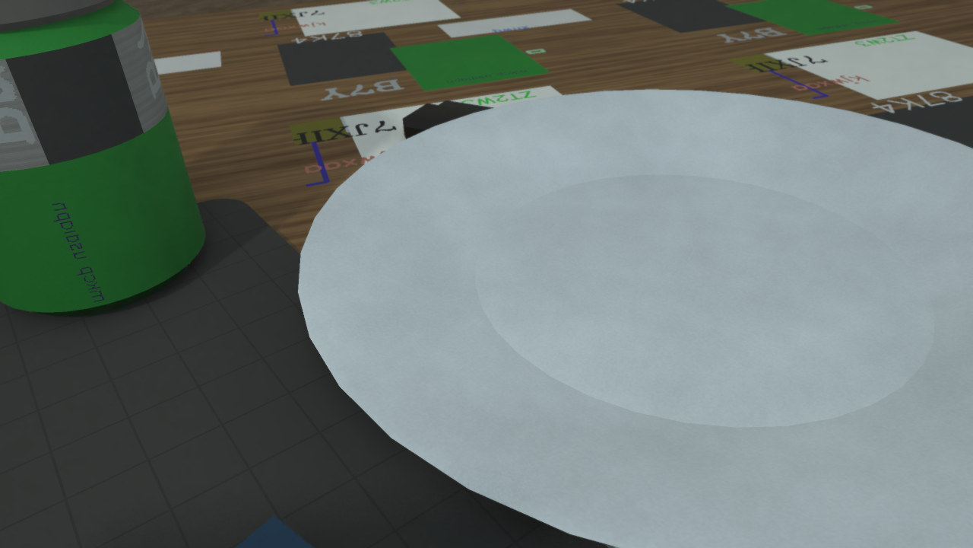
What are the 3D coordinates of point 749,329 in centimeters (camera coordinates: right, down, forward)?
(7.1, 1.5, 18.7)

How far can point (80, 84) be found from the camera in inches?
6.76

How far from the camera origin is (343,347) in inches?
6.36

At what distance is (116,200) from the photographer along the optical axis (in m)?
0.188

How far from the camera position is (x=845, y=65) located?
1.246ft

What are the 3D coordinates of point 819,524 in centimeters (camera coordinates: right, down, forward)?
(5.8, 4.4, 12.1)

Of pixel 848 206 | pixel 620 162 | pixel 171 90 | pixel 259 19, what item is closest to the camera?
pixel 848 206

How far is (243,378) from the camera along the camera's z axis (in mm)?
179

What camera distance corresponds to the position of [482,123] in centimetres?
27.6

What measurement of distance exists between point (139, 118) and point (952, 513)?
0.207 m

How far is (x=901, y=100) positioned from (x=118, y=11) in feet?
1.091

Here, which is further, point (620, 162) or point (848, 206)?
point (620, 162)

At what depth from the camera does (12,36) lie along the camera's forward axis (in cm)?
16.2

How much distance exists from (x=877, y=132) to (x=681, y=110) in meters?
0.073

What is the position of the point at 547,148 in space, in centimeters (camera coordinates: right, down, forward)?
(2.4, -5.0, 27.3)

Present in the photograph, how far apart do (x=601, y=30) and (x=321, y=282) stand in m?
0.338

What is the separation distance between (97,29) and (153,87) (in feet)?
0.076

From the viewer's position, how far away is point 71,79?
170mm

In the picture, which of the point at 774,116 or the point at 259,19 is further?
the point at 259,19

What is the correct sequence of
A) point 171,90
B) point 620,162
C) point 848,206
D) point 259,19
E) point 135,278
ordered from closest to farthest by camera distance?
point 135,278
point 848,206
point 620,162
point 171,90
point 259,19

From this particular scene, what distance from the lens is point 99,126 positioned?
17.9 centimetres

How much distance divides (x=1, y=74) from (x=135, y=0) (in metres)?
3.363

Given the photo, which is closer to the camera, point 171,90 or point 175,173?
point 175,173
